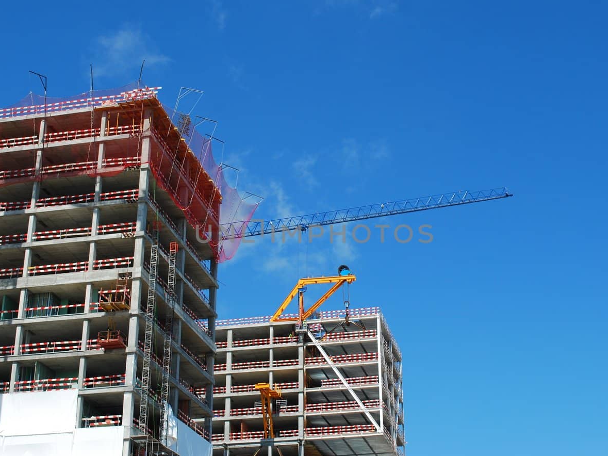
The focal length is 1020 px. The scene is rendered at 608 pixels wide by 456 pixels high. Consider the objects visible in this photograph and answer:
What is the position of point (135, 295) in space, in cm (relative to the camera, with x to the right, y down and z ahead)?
(-1203, 485, 7302)

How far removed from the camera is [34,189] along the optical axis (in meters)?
78.9

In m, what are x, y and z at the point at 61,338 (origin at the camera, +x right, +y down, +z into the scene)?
(-18.32, 8.34, 77.00)

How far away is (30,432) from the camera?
6948 cm

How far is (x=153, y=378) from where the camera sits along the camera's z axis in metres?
75.5

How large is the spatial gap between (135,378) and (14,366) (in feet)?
29.9

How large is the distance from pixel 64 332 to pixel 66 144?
580 inches

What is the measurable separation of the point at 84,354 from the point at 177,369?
901cm

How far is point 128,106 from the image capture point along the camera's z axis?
260 feet

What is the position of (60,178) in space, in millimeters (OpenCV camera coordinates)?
(-18871, -3847, 79045)

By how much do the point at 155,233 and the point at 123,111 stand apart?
32.8ft

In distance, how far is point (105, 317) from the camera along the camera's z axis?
72534 mm

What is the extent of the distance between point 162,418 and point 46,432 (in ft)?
27.3

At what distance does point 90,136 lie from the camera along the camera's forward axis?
261 ft

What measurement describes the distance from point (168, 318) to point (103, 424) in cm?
1007

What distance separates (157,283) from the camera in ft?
249

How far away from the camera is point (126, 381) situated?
70.0 metres

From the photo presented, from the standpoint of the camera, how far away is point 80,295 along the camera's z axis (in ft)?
250
